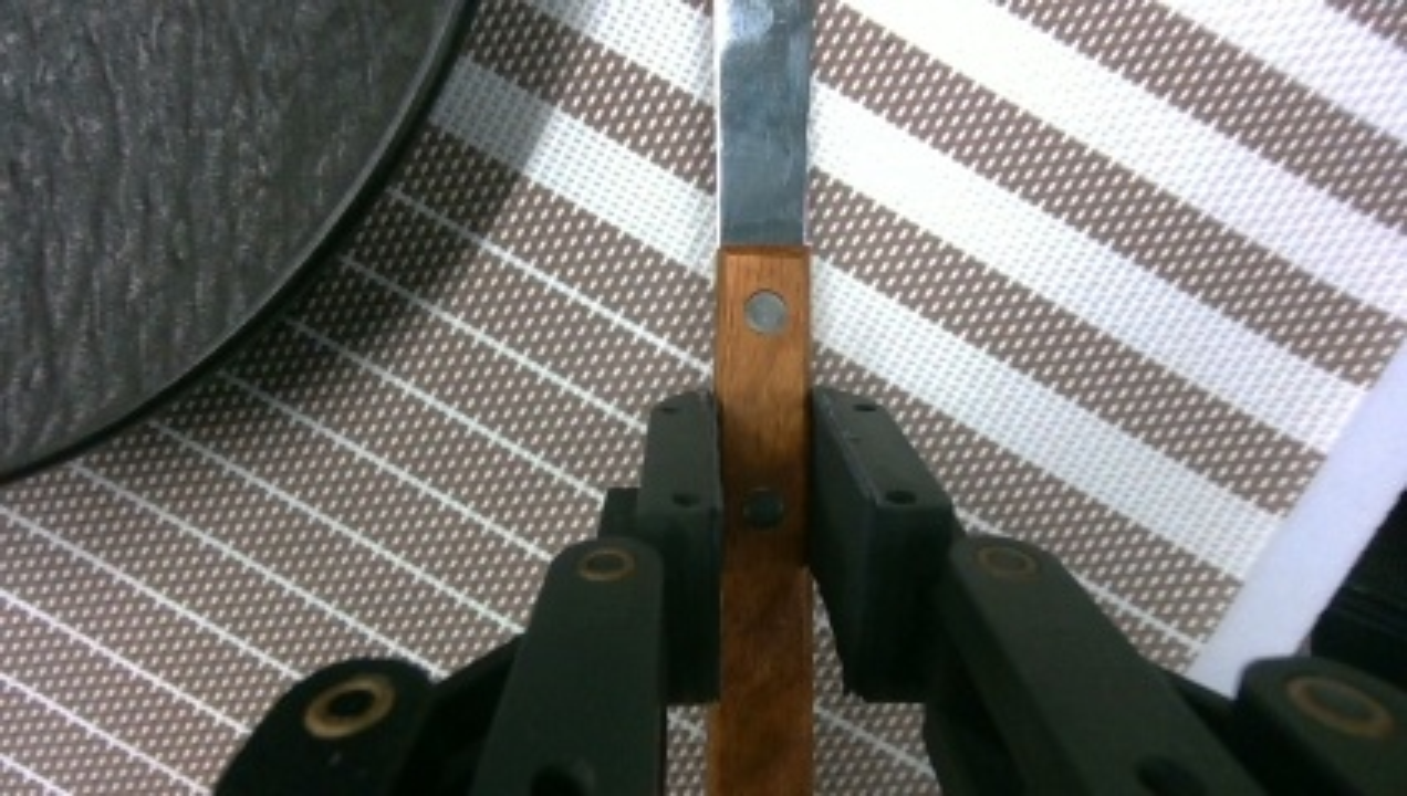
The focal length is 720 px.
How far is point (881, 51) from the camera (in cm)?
11.2
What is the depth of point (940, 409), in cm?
11.6
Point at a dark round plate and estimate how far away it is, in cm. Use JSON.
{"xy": [184, 184], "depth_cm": 10.3}
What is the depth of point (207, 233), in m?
0.101
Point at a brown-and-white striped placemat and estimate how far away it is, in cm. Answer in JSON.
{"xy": [1063, 283], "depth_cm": 11.3}
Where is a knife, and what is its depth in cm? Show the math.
Position in the image: (764, 462)
Opposite edges: (718, 398), (808, 398)
Span in the image = 808 - 718 = 90 px
Real span ≈ 1.2 cm
Distance from the camera = focal length · real span / span in the image = 720 · 1.2 / 90 = 9.6 cm
